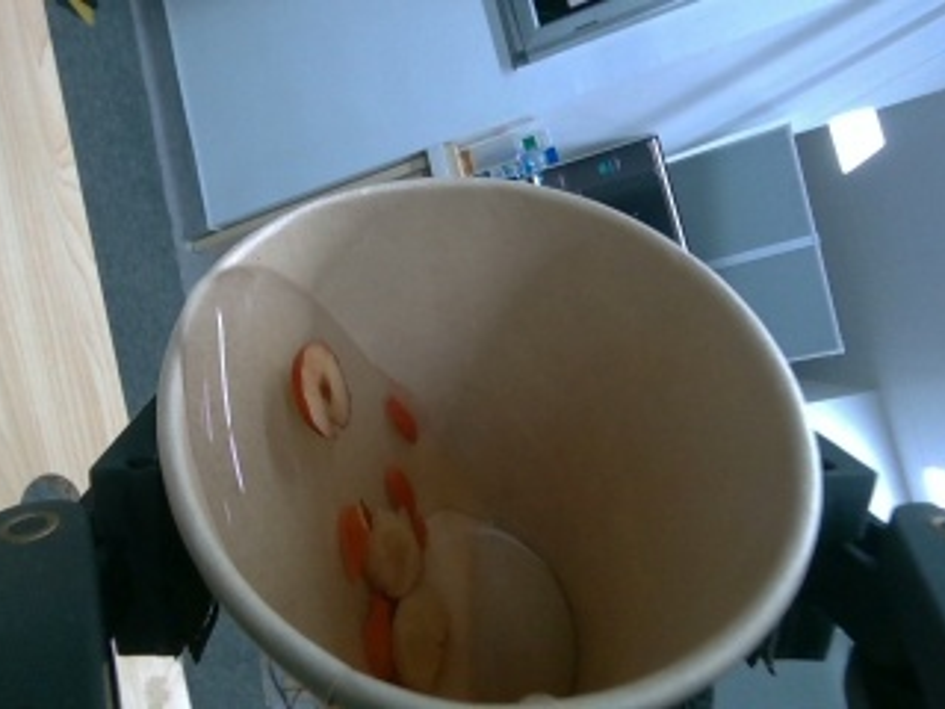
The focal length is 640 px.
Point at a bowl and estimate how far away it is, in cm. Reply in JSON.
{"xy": [603, 459], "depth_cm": 10.4}
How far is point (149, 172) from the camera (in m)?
1.592
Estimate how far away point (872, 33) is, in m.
1.380
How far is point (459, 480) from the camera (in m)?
0.132
